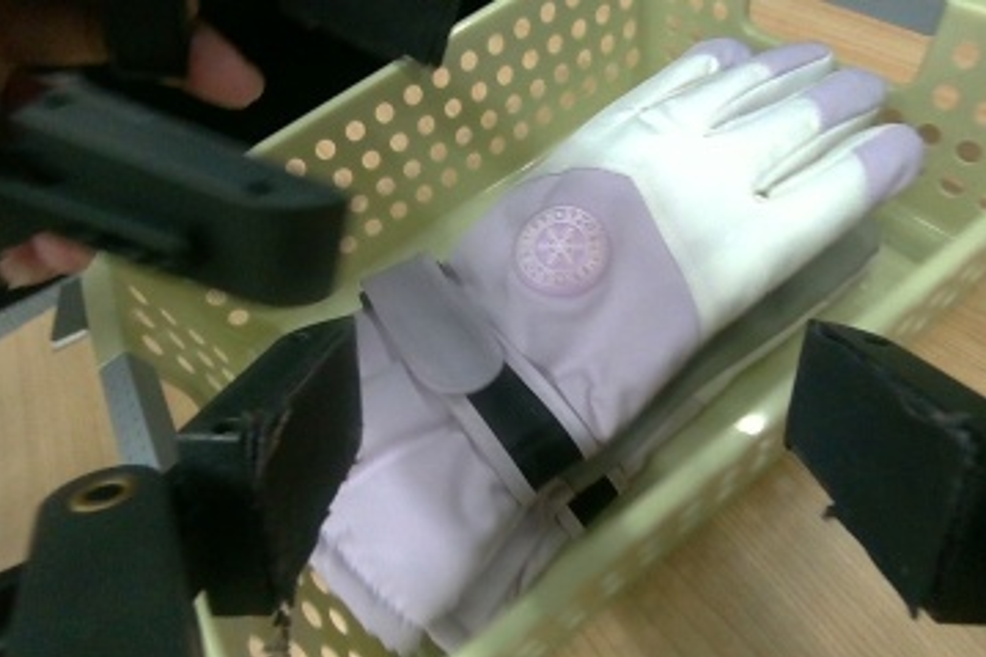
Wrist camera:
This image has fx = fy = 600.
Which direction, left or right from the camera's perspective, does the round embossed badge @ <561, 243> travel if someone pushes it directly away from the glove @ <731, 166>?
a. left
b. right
a
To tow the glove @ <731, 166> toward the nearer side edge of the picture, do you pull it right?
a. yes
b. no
a
